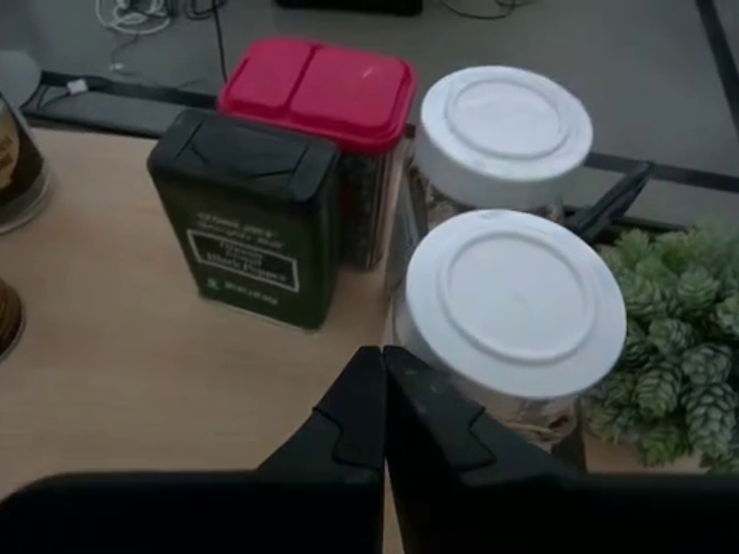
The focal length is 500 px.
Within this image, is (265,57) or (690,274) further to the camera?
(690,274)

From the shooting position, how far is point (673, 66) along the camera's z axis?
6.452 feet

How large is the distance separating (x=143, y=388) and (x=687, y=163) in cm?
190.8

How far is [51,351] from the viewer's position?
20.1cm

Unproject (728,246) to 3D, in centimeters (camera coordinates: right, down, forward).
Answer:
(18.5, -1.6, 27.0)

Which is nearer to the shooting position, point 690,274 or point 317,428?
point 317,428

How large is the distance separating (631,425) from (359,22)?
2033 mm

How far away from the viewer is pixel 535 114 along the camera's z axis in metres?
0.135

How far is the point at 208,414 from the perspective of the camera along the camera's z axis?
192mm

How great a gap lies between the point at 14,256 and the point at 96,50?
1984mm

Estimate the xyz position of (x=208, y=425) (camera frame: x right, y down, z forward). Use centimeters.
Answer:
(-6.3, 5.8, 19.0)

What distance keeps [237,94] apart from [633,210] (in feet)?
5.346

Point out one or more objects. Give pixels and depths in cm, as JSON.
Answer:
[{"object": "dark green tin", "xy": [247, 216], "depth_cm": 16.1}, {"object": "red-lidded tin", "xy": [319, 90], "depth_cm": 17.5}]

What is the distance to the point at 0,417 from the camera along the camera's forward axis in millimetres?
185

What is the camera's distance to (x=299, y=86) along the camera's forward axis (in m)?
0.179

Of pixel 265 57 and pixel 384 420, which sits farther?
pixel 265 57

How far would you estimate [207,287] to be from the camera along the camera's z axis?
8.30 inches

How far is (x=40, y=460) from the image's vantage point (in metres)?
0.179
